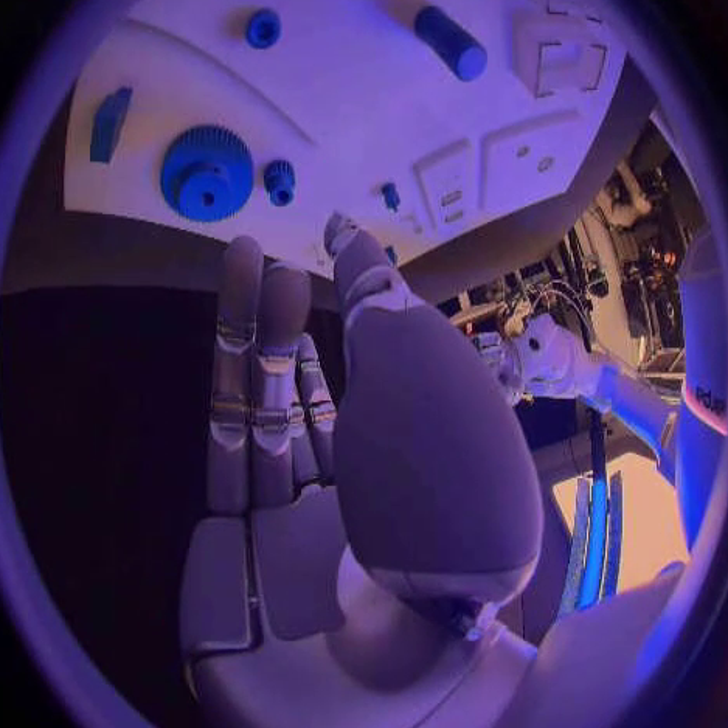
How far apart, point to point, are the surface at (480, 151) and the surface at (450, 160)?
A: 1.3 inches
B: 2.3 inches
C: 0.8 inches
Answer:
A
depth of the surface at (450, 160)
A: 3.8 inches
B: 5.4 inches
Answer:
B
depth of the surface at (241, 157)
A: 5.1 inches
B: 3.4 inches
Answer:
B
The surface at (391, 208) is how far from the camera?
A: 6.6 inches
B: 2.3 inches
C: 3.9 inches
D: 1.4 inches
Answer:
A
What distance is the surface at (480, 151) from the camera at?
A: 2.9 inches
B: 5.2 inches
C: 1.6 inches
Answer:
B
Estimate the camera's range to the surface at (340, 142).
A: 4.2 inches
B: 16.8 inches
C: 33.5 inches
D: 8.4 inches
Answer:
A
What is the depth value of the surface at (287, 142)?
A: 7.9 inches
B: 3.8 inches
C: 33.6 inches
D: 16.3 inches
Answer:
B
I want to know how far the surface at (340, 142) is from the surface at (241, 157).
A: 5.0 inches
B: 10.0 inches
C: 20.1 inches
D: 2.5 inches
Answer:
D
